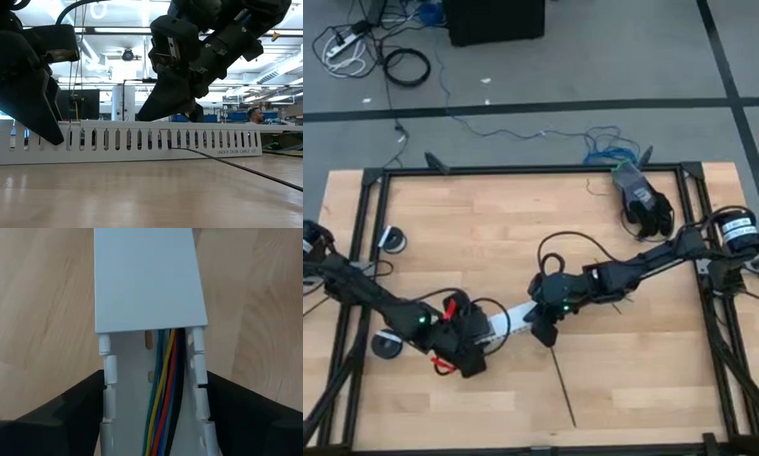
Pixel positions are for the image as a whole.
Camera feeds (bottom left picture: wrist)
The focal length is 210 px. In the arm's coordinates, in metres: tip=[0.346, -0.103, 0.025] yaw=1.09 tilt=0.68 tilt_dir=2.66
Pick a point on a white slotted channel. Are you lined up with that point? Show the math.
White slotted channel: at (129, 396)
Going straight down, the gripper lands at: (153, 380)
Offset right in the image ~ -0.014 m
Offset up in the image ~ -0.008 m
Image right, in the arm's axes = (cos(yaw), sin(yaw)) = (cos(1.09), sin(1.09)) = (0.462, 0.887)
Image up, in the arm's axes = (-sin(yaw), cos(yaw)) = (-0.887, 0.462)
Move = offset right * image right + offset up * image up = -0.014 * (0.462, 0.887) + (-0.008) * (-0.887, 0.462) = (0.001, -0.016) m
Goal = tip + move = (0.346, -0.103) + (0.001, -0.016) = (0.347, -0.119) m
Length of the move = sqrt(0.001**2 + (-0.016)**2) = 0.016 m
Lined up (within 0.02 m)? 0.016 < 0.02, so yes
